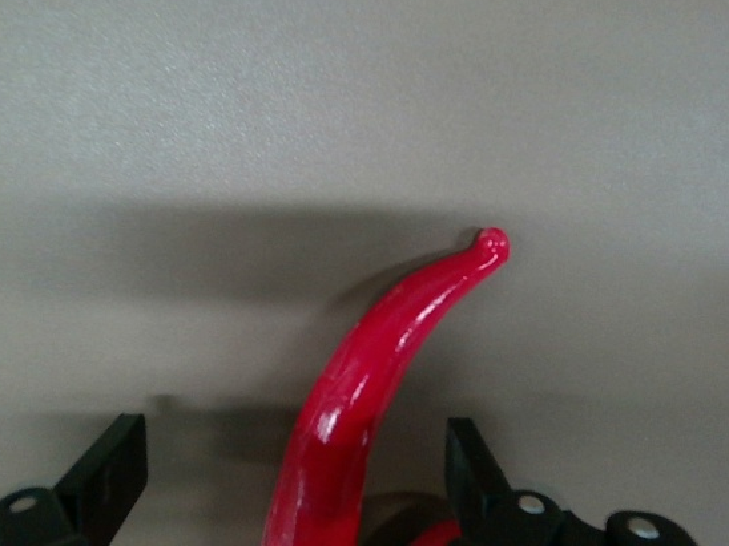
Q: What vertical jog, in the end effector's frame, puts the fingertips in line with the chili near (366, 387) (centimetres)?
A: up by 1.9
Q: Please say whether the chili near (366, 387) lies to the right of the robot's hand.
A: yes
